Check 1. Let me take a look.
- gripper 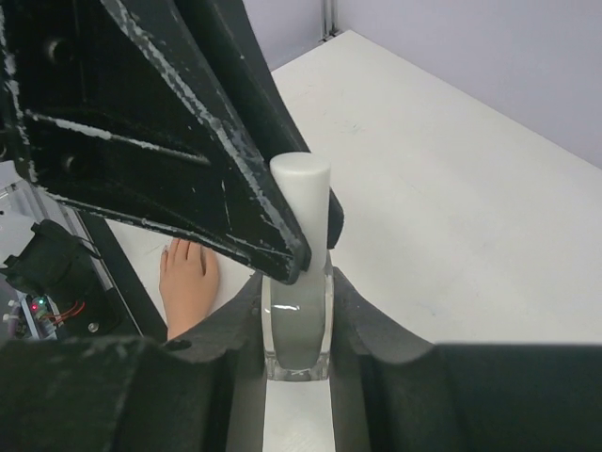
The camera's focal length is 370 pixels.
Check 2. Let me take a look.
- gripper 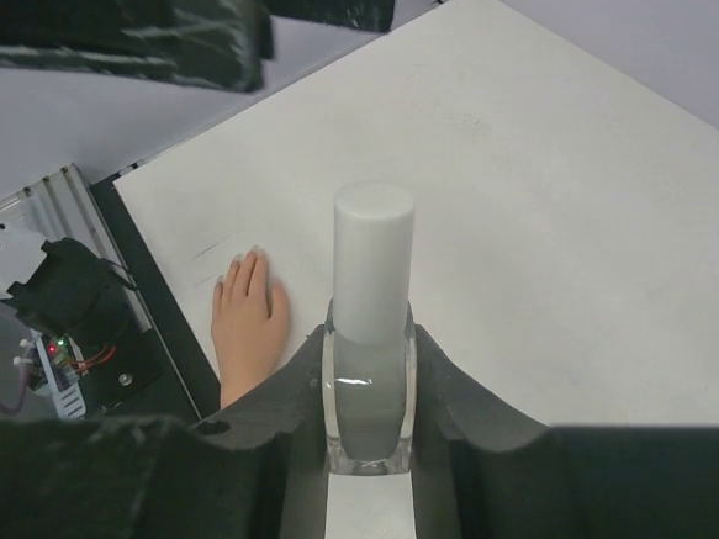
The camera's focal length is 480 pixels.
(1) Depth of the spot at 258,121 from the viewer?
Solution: roughly 0.752 m
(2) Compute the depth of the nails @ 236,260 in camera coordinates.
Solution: roughly 0.605 m
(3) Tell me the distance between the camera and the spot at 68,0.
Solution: roughly 0.085 m
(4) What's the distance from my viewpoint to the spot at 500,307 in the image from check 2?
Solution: roughly 0.535 m
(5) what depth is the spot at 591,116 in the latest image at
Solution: roughly 0.668 m
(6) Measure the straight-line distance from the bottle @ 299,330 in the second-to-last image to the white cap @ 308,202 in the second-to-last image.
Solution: roughly 0.037 m
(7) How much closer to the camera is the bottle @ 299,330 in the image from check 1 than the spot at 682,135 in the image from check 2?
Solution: 0.525 m
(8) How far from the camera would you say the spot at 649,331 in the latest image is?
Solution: roughly 0.499 m
